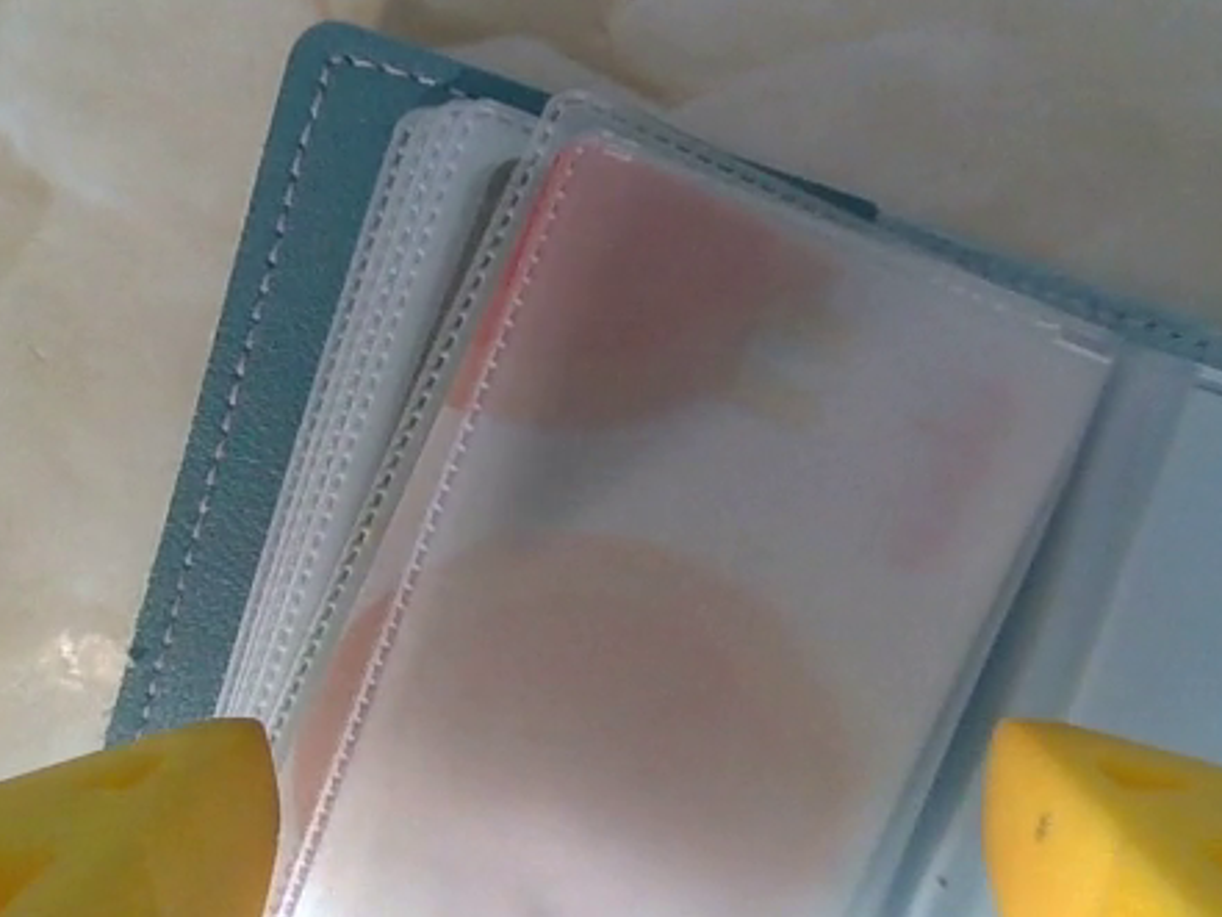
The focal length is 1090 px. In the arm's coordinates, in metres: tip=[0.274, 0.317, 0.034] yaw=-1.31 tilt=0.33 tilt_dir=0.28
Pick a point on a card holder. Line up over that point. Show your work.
Card holder: pixel (253, 408)
Spot straight below the gripper: (633, 705)
Error right in the picture ≈ -0.039 m
Error up in the picture ≈ 0.029 m
Picture right, in the arm's axes = (cos(yaw), sin(yaw)) = (cos(-1.31), sin(-1.31)) = (0.258, -0.966)
Picture up, in the arm's axes = (-sin(yaw), cos(yaw)) = (0.966, 0.258)
Move = error right × picture right + error up × picture up = -0.039 × (0.258, -0.966) + 0.029 × (0.966, 0.258) = (0.018, 0.045) m
Goal = tip + move = (0.274, 0.317) + (0.018, 0.045) = (0.292, 0.362) m
Length of the move = √(0.018² + 0.045²) = 0.048 m
Lined up before moving (within 0.02 m)? 0.048 ≥ 0.02, so no
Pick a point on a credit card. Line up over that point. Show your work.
Credit card: pixel (683, 574)
Spot straight below the gripper: (633, 705)
Error right in the picture ≈ 0.005 m
Error up in the picture ≈ 0.013 m
Picture right, in the arm's axes = (cos(yaw), sin(yaw)) = (cos(-1.31), sin(-1.31)) = (0.258, -0.966)
Picture up, in the arm's axes = (-sin(yaw), cos(yaw)) = (0.966, 0.258)
Move = error right × picture right + error up × picture up = 0.005 × (0.258, -0.966) + 0.013 × (0.966, 0.258) = (0.014, -0.001) m
Goal = tip + move = (0.274, 0.317) + (0.014, -0.001) = (0.288, 0.316) m
Length of the move = √(0.014² + (-0.001)²) = 0.014 m
Lined up before moving (within 0.02 m)? 0.014 < 0.02, so yes
